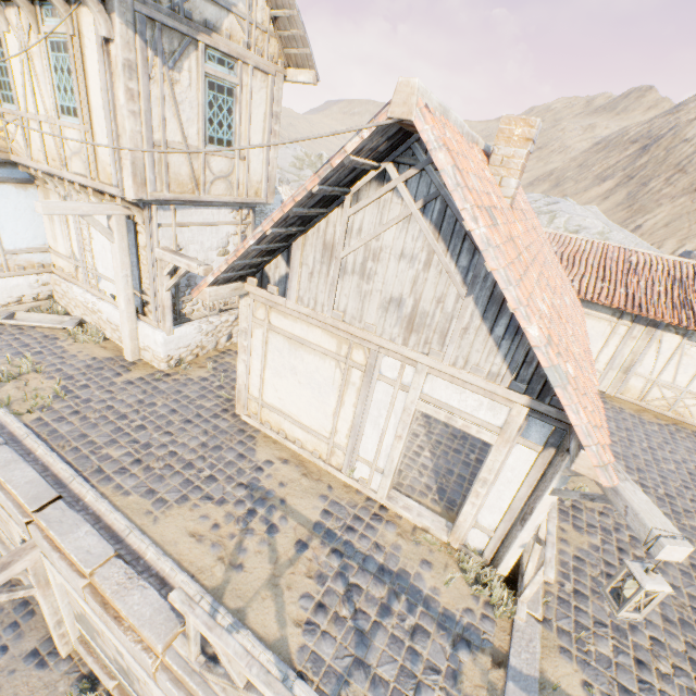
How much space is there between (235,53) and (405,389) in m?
7.81

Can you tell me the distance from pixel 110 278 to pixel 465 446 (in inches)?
386

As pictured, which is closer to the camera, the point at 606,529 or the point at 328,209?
the point at 328,209

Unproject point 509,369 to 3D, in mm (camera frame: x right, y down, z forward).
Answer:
(2025, 266, 4363)

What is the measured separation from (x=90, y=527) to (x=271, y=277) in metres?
4.53

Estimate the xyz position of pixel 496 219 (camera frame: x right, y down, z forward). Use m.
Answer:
(1.74, -1.51, 4.08)

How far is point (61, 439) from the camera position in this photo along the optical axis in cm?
634

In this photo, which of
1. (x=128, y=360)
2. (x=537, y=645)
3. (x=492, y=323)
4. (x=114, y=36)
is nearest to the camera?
(x=492, y=323)

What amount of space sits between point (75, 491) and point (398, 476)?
5.55 m

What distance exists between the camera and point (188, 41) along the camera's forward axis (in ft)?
21.3

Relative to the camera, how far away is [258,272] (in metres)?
6.02

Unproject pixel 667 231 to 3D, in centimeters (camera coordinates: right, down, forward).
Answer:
(3305, -1210, 3603)

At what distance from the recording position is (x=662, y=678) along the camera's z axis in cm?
468

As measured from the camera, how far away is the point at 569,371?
13.1 feet

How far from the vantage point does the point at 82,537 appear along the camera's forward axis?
15.8ft

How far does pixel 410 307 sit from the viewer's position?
4.82 meters

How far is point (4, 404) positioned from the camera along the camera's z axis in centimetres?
679

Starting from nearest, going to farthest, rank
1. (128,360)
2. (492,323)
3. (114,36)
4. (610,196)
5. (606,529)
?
1. (492,323)
2. (114,36)
3. (606,529)
4. (128,360)
5. (610,196)

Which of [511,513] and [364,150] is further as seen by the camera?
[511,513]

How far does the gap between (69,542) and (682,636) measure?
353 inches

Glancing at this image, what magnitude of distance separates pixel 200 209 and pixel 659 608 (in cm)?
1158

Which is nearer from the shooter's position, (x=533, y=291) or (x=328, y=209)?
(x=533, y=291)

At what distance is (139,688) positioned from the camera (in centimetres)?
516
